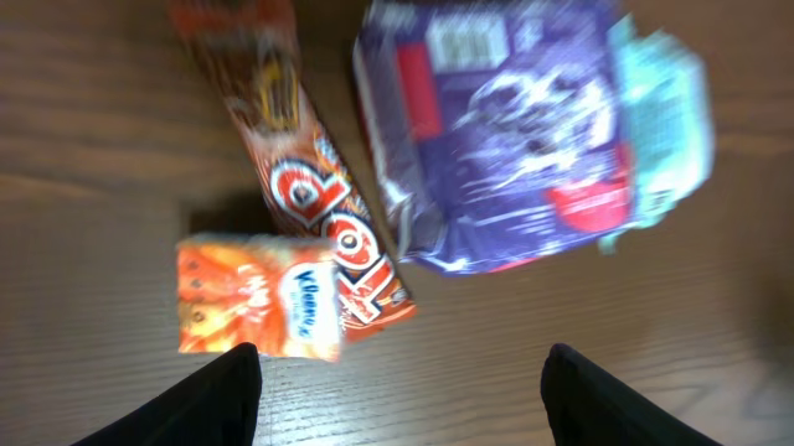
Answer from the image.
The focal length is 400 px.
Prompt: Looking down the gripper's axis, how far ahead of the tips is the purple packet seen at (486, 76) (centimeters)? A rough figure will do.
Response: It's 11 cm.

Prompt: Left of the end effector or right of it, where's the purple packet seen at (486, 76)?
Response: Pretty sure it's right.

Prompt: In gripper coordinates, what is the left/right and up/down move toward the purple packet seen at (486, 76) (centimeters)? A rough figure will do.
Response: It's 4 cm to the right and 5 cm up.

